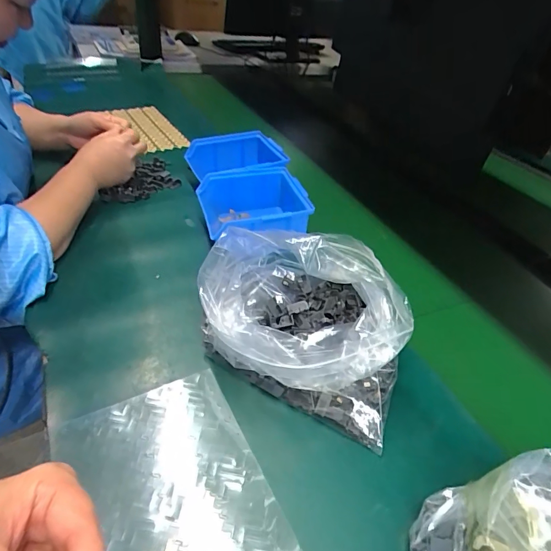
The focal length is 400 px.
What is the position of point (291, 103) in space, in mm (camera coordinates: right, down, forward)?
(46, -507, 1167)

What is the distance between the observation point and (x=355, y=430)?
33.3 centimetres

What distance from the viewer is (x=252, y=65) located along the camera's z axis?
49.46 inches

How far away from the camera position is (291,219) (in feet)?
1.615

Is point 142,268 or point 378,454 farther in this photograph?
point 142,268

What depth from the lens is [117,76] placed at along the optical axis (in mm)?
1009

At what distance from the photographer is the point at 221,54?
132.3 centimetres

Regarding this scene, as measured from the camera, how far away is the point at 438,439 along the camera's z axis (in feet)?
1.118

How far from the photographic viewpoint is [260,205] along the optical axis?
0.573 m

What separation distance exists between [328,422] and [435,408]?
10.3cm

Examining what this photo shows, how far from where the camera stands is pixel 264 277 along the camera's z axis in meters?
0.423

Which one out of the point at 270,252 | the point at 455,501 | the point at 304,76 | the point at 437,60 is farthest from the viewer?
the point at 304,76

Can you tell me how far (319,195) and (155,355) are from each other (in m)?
0.466

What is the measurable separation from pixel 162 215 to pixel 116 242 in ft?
0.270

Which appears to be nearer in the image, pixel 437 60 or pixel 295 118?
pixel 295 118

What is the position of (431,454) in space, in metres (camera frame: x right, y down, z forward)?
(0.130, 0.149, 0.329)

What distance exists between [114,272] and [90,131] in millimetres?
286

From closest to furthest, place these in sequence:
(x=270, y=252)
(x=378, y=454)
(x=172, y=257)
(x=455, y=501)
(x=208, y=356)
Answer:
(x=455, y=501), (x=378, y=454), (x=208, y=356), (x=270, y=252), (x=172, y=257)

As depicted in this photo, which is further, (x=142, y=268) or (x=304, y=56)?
(x=304, y=56)

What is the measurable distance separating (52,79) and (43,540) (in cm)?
106.6

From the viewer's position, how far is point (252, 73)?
120.2 centimetres

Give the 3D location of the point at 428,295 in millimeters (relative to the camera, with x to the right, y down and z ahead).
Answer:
(197, 25, 508)

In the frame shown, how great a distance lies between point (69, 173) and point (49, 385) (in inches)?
11.71
